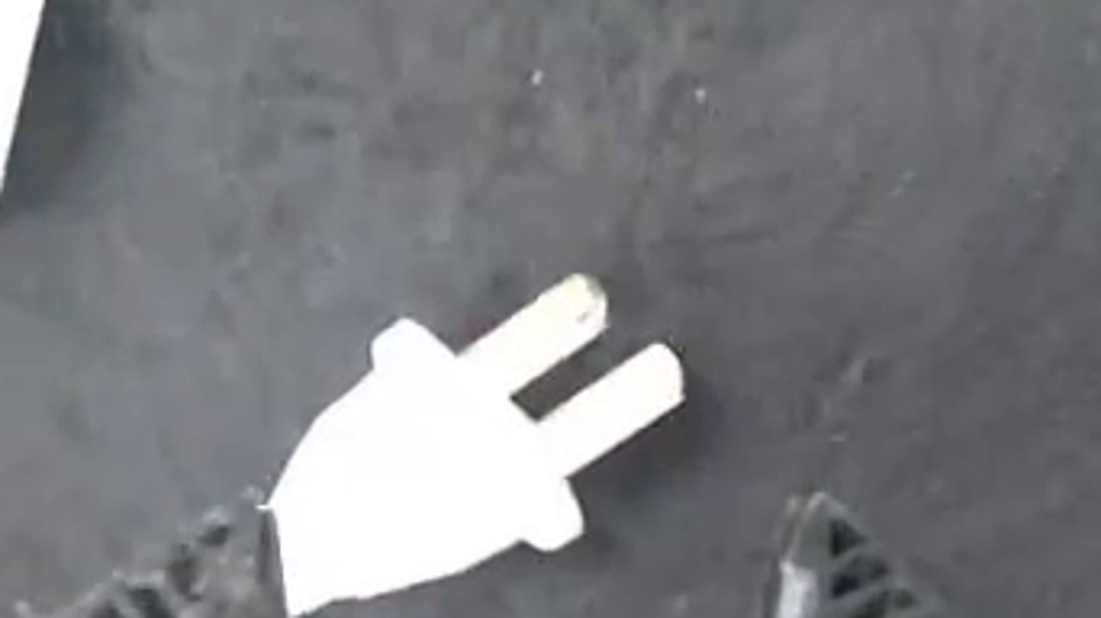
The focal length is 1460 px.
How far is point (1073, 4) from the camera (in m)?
0.126
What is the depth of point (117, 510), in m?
0.145
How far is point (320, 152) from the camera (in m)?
0.137
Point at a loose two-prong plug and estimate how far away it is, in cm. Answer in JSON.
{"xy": [458, 449], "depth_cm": 13.0}
